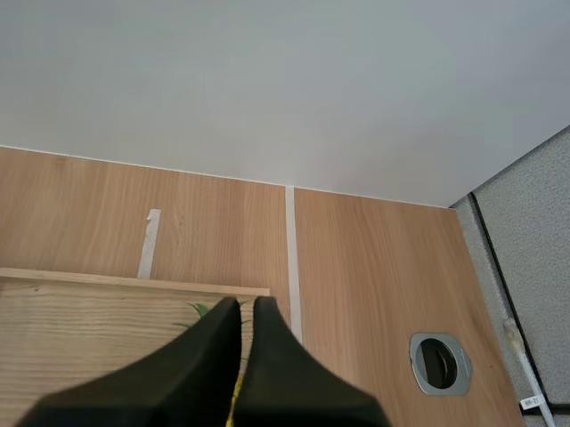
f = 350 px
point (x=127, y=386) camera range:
2.2 inches
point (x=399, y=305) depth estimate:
16.8 inches
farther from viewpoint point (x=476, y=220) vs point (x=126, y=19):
point (x=476, y=220)
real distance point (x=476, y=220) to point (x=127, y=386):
21.2 inches
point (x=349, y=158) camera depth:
16.4 inches
